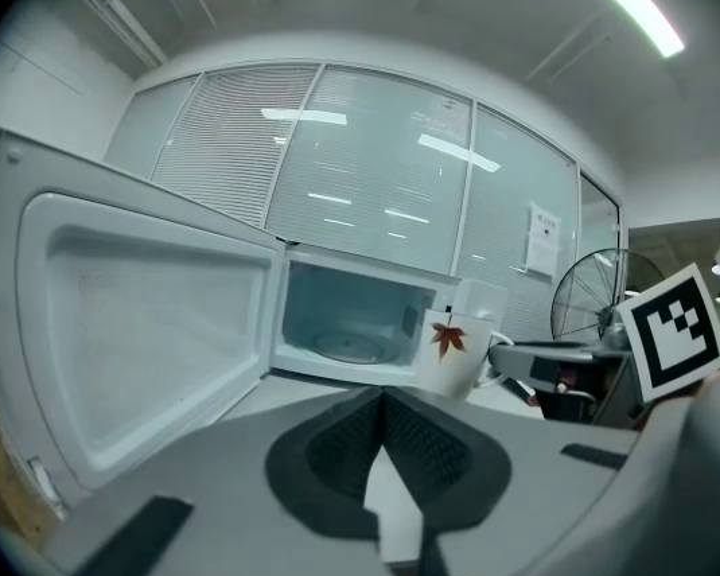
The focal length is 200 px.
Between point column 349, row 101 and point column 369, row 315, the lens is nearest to point column 369, row 315.
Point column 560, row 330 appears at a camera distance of 113.7 cm.
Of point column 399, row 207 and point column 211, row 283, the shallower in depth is point column 211, row 283.
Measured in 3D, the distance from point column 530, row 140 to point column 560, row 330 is 151.5 cm.
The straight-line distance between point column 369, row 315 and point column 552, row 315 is 148.1 cm.
